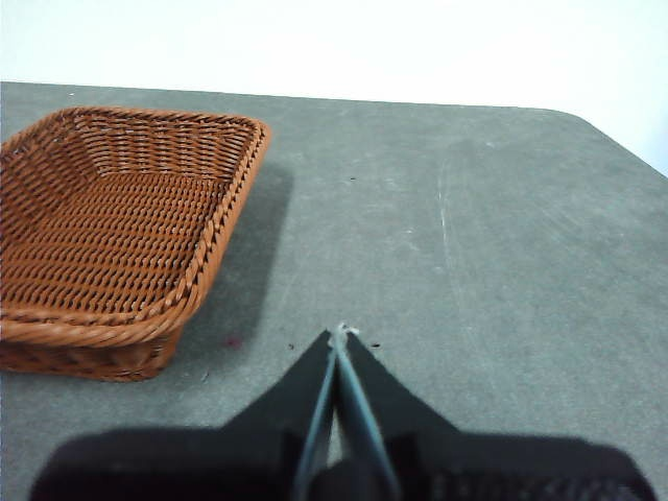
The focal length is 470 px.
- Tell me how much farther the gripper must advance to line up with the basket @ <214, 240>. Give it in centimetres. Just the number.
= 13.7
- How much do the fingers need to go left or right to get in line with the basket @ <214, 240> (centimetres)? Just the number. Count left as positive.
= 7.2
